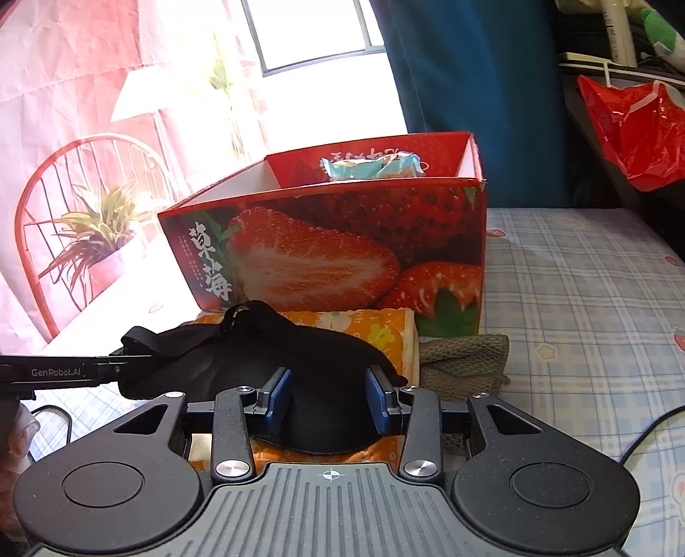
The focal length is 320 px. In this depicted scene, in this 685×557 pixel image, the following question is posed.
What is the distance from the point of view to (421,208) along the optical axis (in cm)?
18.8

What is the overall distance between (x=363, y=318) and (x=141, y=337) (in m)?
0.169

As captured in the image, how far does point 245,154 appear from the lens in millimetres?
884

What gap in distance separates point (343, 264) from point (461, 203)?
3.90 inches

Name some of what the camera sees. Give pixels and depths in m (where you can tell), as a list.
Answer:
- red strawberry box (343, 240): 0.226 m
- teal wrapped packet (373, 167): 0.340 m
- grey-green knitted cloth (467, 360): 0.195 m
- red plastic bag (634, 129)
- orange flowered packet (377, 330): 0.211 m
- black eye mask (240, 356)

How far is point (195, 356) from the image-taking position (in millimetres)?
195

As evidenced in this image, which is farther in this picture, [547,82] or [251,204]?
[547,82]

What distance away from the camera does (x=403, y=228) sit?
0.201 meters

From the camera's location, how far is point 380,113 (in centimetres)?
175.7

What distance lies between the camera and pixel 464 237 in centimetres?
18.8

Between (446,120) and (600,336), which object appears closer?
(600,336)

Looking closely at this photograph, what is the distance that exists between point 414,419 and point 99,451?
0.255 ft

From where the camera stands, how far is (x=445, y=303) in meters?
0.225

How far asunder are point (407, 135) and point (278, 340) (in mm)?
321

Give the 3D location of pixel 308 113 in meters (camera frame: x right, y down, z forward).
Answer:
(-0.126, -1.184, 1.792)

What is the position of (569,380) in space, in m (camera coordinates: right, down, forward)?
(0.173, 0.058, 0.176)

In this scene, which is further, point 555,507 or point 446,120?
point 446,120

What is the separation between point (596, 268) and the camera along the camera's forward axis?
0.260 meters
